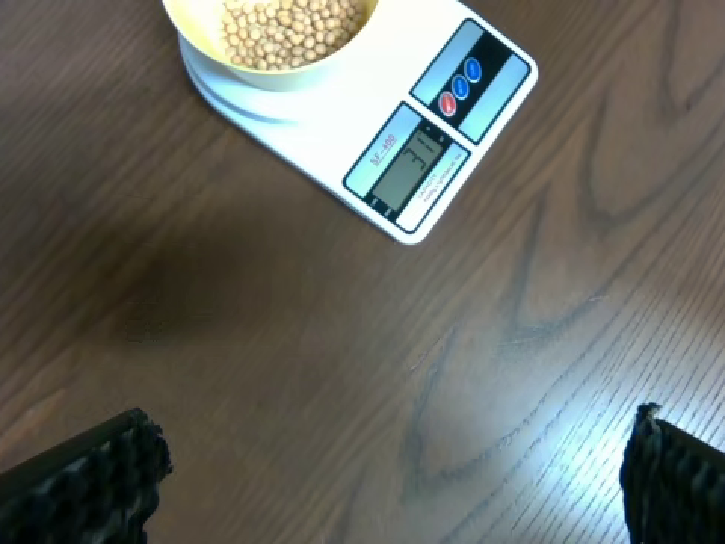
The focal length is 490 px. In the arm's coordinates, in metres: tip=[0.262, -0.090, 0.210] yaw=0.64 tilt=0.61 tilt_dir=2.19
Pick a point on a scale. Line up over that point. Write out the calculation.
Scale: at (410, 112)
Spot straight below the gripper: (390, 378)
Gap right in the image ≈ 0.011 m
Gap up in the image ≈ 0.167 m
Image right, in the arm's axes = (cos(yaw), sin(yaw)) = (cos(0.64), sin(0.64)) = (0.802, 0.597)
Image up, in the arm's axes = (-sin(yaw), cos(yaw)) = (-0.597, 0.802)
Move = gap right · image right + gap up · image up = 0.011 · (0.802, 0.597) + 0.167 · (-0.597, 0.802) = (-0.091, 0.141) m
Target = tip + move = (0.262, -0.090) + (-0.091, 0.141) = (0.171, 0.051) m
Length of the move = √((-0.091)² + 0.141²) = 0.168 m
Lined up before moving (within 0.02 m)? 0.168 ≥ 0.02, so no
